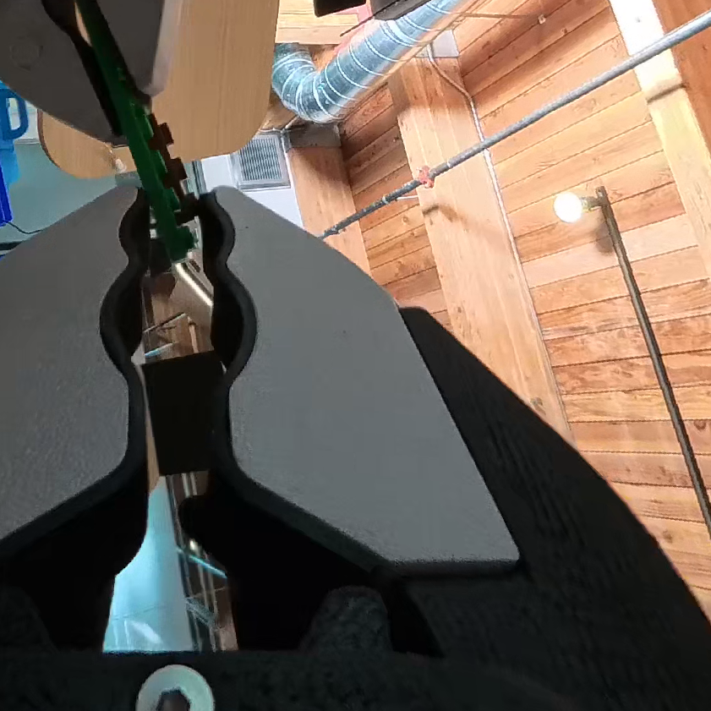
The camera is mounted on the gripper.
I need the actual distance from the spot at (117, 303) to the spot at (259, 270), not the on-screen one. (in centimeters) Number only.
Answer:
2.2
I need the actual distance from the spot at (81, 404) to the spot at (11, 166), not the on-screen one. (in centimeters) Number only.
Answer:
237.5
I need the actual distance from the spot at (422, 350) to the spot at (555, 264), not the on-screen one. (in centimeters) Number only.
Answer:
351.5
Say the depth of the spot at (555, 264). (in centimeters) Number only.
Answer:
347.0
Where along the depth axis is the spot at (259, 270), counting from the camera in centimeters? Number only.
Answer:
10.1
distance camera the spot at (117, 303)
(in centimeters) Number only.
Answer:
9.1
